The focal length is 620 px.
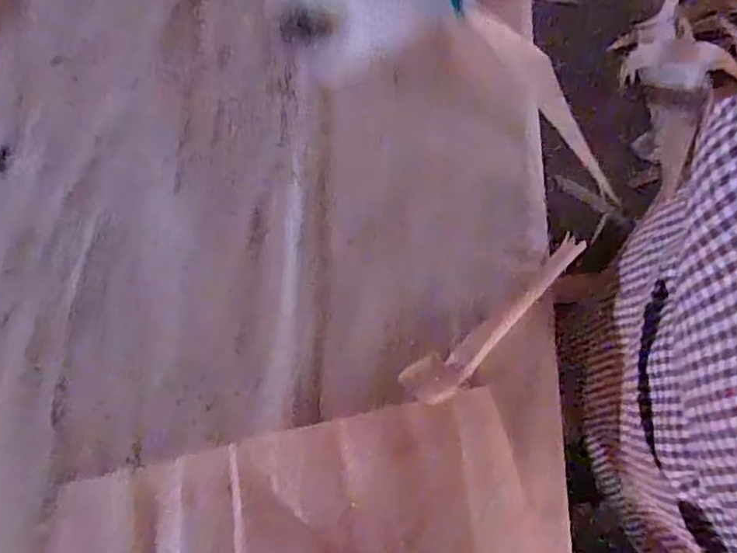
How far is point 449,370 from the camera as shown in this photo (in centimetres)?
50.7

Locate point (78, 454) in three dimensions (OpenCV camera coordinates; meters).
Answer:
(-0.225, 0.138, 0.494)

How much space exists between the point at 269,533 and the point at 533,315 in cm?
27.8

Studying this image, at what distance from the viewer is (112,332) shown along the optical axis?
0.544m

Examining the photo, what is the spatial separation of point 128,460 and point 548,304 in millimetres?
369

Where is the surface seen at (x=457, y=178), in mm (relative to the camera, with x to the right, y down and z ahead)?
(86, -94, 595)

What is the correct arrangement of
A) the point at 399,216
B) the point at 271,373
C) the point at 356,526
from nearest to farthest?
the point at 356,526 < the point at 271,373 < the point at 399,216

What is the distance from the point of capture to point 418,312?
0.539 m

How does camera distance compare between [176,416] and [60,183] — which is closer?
[176,416]

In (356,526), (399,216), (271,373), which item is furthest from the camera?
(399,216)

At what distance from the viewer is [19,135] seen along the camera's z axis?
2.051 feet

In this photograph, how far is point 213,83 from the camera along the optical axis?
63.9 cm

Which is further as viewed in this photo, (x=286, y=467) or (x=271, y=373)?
(x=271, y=373)

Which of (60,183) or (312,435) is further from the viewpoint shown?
(60,183)

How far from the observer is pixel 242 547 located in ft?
1.486

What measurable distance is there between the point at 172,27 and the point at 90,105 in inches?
4.91

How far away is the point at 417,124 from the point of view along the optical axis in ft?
1.965

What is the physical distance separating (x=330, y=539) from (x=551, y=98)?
0.446 meters

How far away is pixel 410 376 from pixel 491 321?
0.091m

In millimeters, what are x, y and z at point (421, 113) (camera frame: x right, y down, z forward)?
(52, -158, 602)

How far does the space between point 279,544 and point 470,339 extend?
8.57 inches

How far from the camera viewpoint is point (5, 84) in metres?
0.639

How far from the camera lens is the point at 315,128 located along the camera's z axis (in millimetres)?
593
